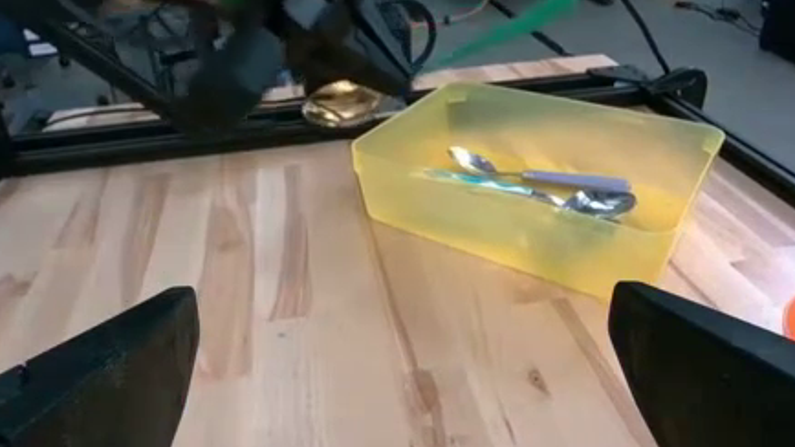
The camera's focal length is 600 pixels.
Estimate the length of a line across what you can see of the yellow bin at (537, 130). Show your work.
Physical size ≈ 27.6 cm
Opposite edges: (354, 153), (685, 217)
Apparent size = √((685 − 354)² + (217 − 153)²) = 337 px
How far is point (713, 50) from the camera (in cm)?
333.7
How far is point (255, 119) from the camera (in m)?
0.684
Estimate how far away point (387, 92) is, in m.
0.352
